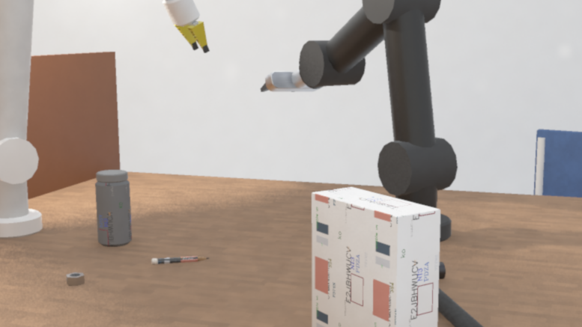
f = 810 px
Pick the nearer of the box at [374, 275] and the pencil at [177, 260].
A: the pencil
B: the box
B
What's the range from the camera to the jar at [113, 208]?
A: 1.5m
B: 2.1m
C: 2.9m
A
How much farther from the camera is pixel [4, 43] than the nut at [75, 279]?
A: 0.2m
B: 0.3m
B
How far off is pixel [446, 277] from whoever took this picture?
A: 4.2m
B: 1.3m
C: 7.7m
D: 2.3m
B
